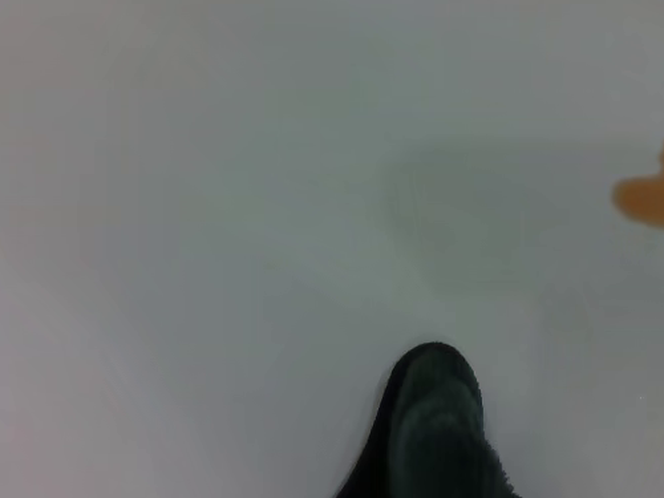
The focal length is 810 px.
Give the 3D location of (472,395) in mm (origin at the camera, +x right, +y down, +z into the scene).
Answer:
(39, 41, 228)

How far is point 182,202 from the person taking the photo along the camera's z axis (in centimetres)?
27.0

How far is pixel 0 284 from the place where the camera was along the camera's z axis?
250 millimetres

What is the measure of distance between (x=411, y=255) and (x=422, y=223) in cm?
1.4

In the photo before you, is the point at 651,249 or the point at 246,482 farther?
the point at 651,249

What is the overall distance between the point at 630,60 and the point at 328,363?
17.4 cm

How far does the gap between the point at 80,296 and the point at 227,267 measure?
0.045 m

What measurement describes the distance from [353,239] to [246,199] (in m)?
0.039

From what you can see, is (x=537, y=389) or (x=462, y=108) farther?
(x=462, y=108)

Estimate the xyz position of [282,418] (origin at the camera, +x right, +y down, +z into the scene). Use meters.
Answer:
(-0.014, 0.048, 0.230)

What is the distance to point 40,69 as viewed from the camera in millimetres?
299

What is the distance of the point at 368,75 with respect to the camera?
0.304 m

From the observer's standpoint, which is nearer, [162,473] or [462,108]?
[162,473]

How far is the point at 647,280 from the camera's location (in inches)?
10.23

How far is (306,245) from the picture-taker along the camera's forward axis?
0.262 m

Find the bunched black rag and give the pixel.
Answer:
(437, 462)

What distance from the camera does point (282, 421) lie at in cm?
23.0

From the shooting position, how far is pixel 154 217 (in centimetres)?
26.6
